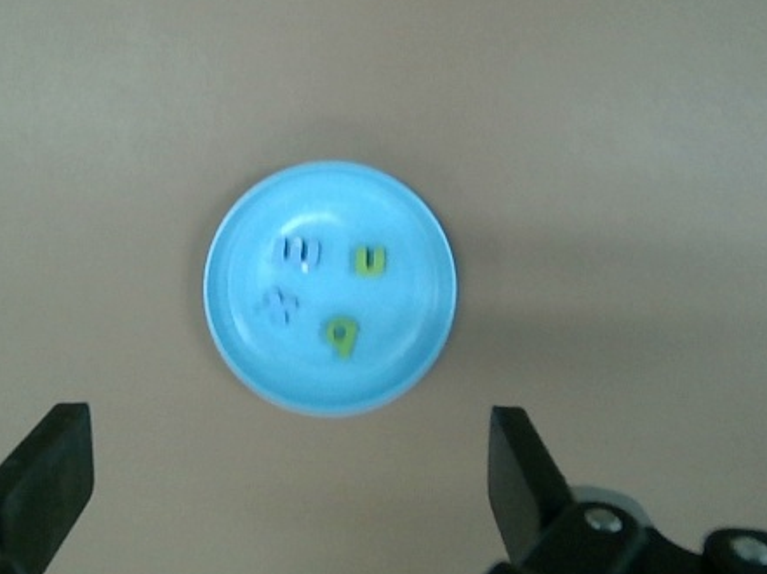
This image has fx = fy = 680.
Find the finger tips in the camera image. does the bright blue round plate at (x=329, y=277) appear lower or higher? higher
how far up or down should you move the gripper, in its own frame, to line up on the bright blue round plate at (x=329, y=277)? 0.043 meters down
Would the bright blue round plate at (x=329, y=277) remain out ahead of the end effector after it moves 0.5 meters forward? no
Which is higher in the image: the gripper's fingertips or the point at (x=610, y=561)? the gripper's fingertips
